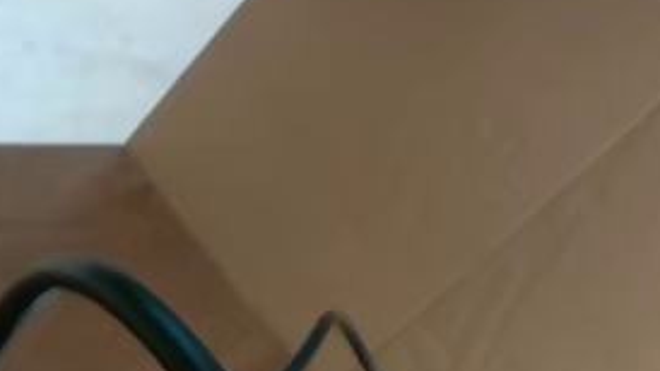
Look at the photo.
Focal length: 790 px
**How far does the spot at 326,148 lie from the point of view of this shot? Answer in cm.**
92.1 cm, roughly.

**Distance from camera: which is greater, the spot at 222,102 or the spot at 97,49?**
The spot at 222,102 is the farther one.

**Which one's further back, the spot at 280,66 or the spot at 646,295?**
The spot at 280,66 is more distant.

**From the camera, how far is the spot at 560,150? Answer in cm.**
About 82.2 cm from the camera.

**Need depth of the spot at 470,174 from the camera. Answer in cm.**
About 85.9 cm.

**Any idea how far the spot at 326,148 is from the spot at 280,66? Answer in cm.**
Somewhere around 11.2 cm.

